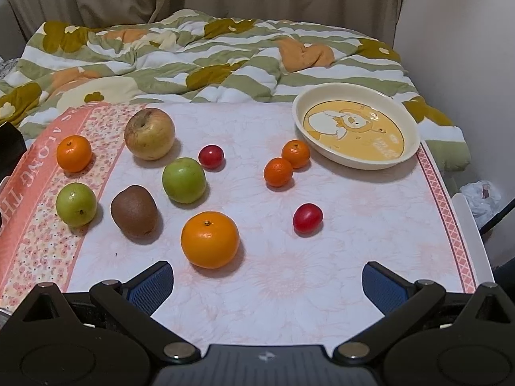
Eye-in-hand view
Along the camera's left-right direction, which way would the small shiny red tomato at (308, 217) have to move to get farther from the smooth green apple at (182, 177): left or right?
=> right
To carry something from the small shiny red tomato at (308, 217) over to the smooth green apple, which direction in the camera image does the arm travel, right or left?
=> left
